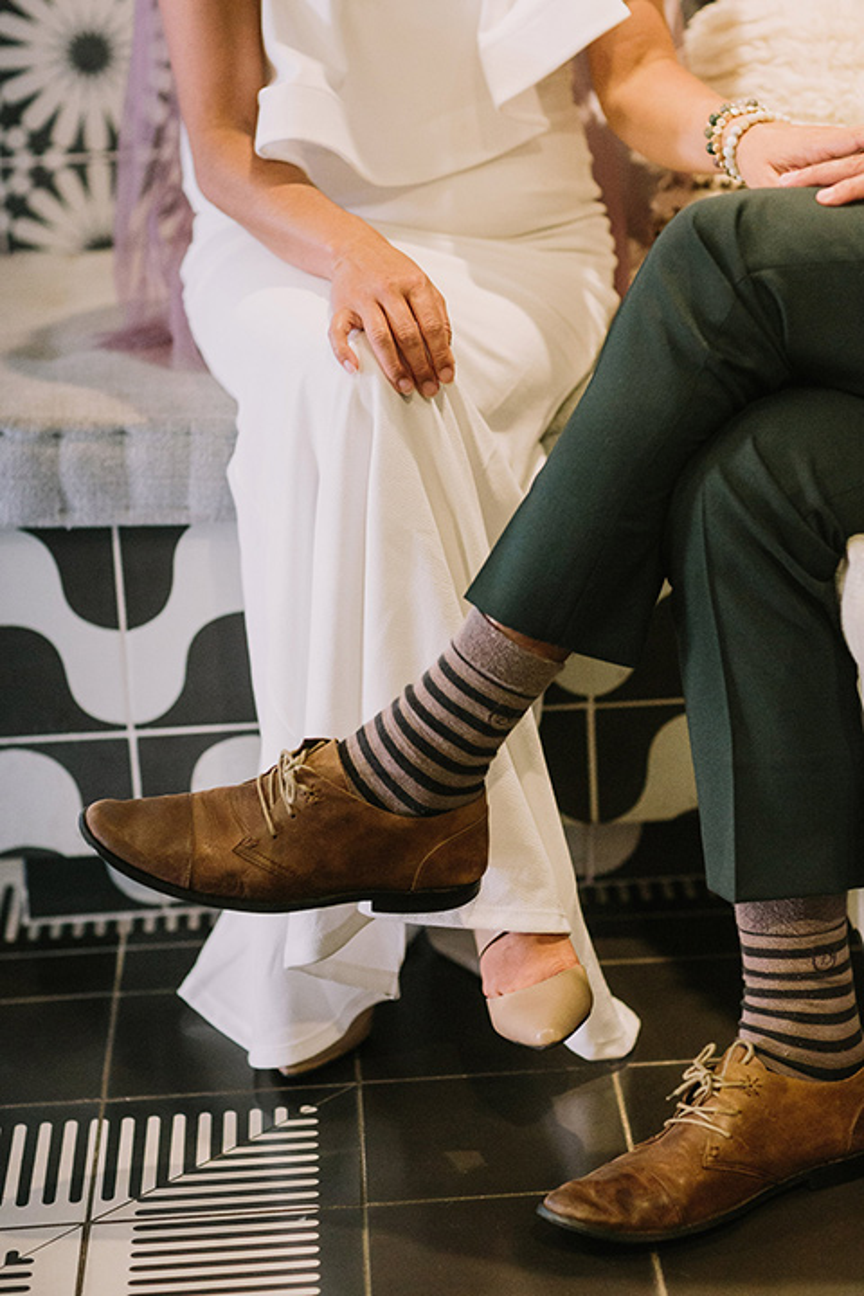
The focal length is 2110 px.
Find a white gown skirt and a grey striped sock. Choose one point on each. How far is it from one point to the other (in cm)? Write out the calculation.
White gown skirt: at (396, 548), depth: about 157.3 cm
Grey striped sock: at (447, 724), depth: about 147.9 cm
Offset across the image: about 13.3 cm
Depth offset = 157.3 - 147.9 = 9.4 cm
Total distance = sqrt(offset across the image^2 + depth offset^2) = sqrt(13.3^2 + 9.4^2) = 16.3 cm
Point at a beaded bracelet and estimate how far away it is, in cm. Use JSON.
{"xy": [735, 134], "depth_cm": 172.1}
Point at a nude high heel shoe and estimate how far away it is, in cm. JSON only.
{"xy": [539, 1005], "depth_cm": 153.1}
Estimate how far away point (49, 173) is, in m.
2.289
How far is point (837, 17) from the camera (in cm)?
184.4
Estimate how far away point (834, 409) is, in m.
1.446
